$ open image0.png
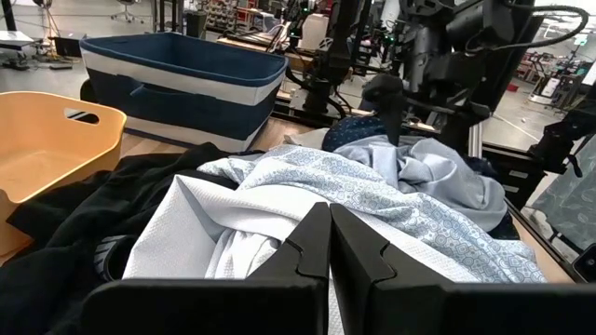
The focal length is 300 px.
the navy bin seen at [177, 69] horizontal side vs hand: left
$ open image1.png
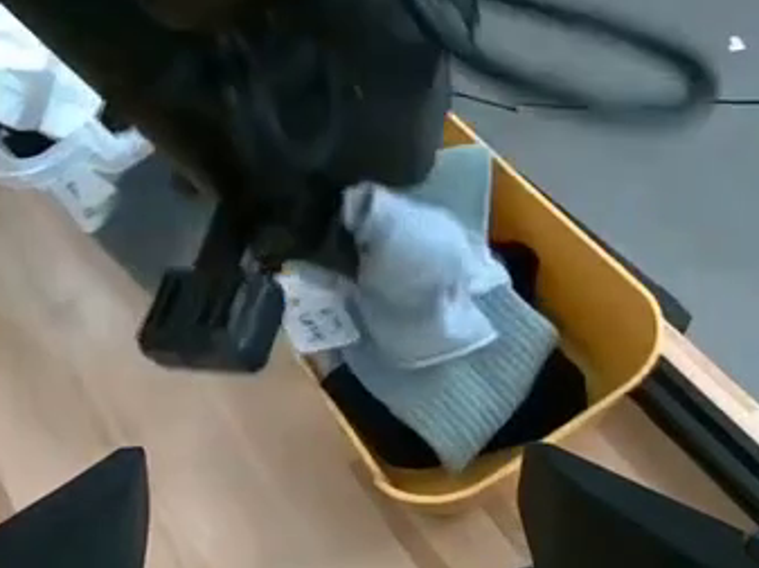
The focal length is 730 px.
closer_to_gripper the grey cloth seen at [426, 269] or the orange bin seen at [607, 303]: the grey cloth
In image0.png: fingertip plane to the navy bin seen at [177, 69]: 347 millimeters
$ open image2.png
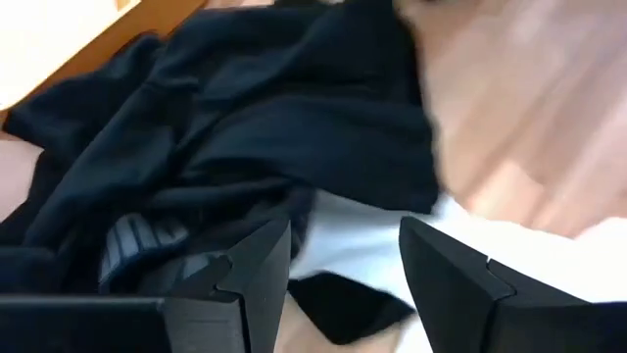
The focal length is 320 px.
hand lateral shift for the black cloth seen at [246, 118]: left by 45 millimeters
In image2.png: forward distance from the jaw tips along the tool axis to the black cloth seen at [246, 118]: 62 millimeters
